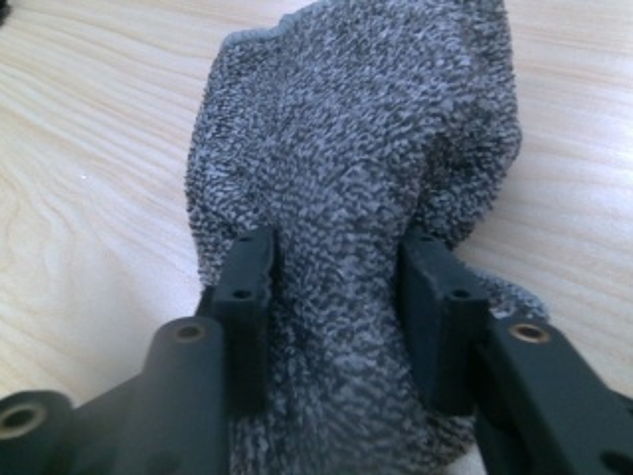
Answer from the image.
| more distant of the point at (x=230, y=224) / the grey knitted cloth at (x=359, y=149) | point at (x=230, y=224) |
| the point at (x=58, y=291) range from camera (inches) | 6 |
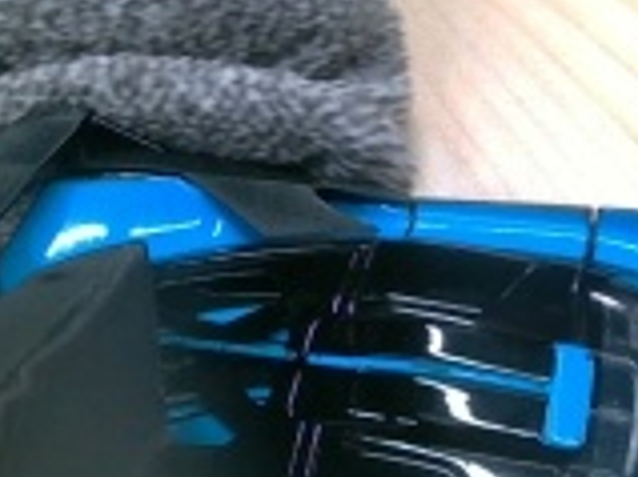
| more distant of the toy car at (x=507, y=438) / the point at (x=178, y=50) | point at (x=178, y=50) |
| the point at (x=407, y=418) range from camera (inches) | 4 |
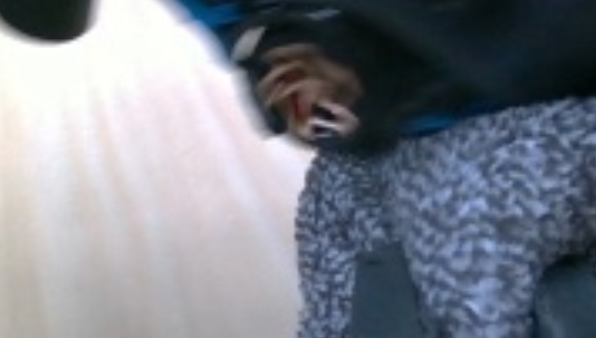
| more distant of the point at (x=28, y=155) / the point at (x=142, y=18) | point at (x=142, y=18) |
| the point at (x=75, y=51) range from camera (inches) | 16 |
